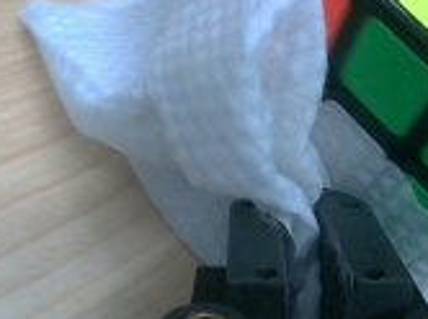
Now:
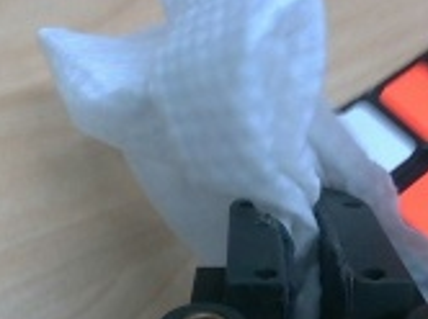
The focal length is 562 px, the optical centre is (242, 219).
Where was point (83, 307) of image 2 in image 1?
[64, 132]
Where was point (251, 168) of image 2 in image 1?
moved
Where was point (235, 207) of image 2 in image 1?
on the gripper
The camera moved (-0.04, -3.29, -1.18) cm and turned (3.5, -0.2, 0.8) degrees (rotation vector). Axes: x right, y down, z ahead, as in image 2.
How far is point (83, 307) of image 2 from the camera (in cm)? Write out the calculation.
Same point in image 1: (64, 132)
Lens distortion: small
With the camera's turn undone = (64, 132) rotated by (-3.5, 0.2, -0.8) degrees = (67, 169)
Shift in y = 169 - 307 = -138 px
Pixels from centre = 169 - 219 = -50 px
Depth = (focal length * move down - pixels from centre * move ahead) / shift = (562 * (-3.29) - (-50) * (-1.18)) / (-138) = (-1848.98 - 59) / (-138) = -1907.98 / (-138) = 13.8 cm
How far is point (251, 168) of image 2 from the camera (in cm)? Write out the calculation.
Same point in image 1: it moved, so can't triangulate
Estimated depth ≈ 7.3 cm
